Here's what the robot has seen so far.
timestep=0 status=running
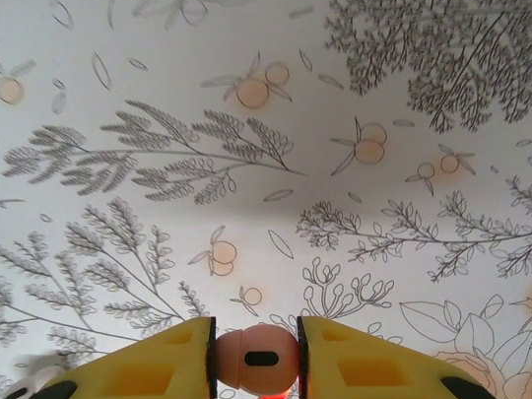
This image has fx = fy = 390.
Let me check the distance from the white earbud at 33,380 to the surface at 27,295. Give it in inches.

1.2 inches

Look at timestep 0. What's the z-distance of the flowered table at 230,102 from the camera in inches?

5.5 inches

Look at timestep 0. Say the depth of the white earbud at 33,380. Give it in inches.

5.6 inches

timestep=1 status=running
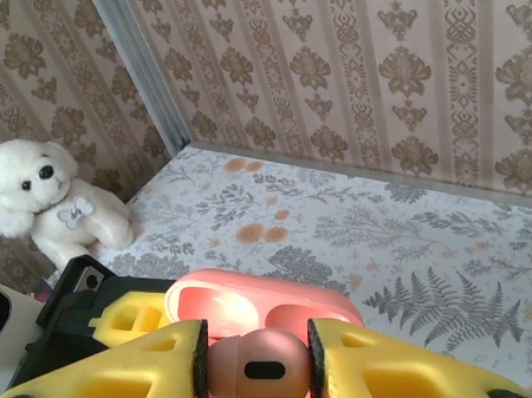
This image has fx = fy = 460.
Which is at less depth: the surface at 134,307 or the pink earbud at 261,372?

the pink earbud at 261,372

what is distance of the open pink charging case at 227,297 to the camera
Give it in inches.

5.6 inches

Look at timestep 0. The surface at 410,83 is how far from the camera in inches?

5.5 inches

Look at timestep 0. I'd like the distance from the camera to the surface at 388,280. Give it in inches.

5.9 inches

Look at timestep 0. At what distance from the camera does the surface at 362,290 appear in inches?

5.9 inches

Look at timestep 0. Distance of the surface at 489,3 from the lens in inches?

5.4 inches

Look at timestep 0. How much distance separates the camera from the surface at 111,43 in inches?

5.3 inches

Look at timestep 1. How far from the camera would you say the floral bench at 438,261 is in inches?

21.8 inches

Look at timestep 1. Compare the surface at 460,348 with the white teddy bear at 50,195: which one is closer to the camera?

the surface at 460,348

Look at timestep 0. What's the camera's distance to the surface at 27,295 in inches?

5.7 inches

